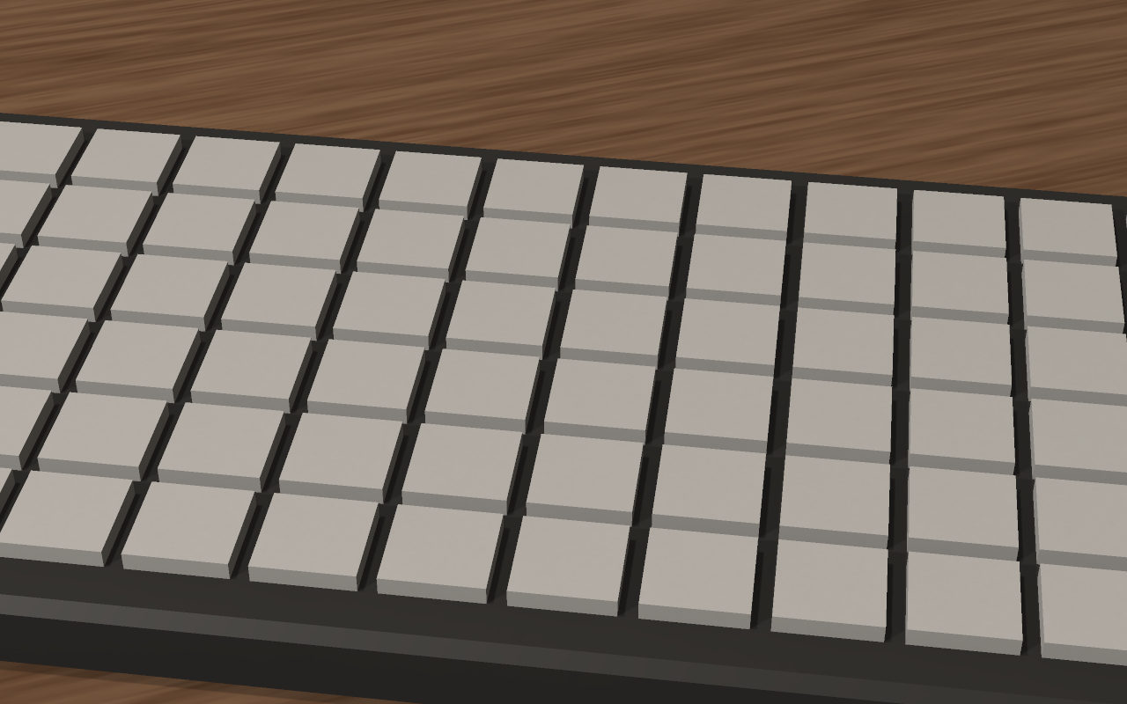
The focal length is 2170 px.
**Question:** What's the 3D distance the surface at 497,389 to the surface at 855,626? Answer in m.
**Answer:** Roughly 0.074m

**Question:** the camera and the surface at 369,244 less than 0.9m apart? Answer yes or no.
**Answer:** Yes

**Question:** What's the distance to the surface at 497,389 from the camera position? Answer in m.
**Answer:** Roughly 0.347m

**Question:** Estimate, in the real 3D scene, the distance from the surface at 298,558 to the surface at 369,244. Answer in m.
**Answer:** Roughly 0.079m

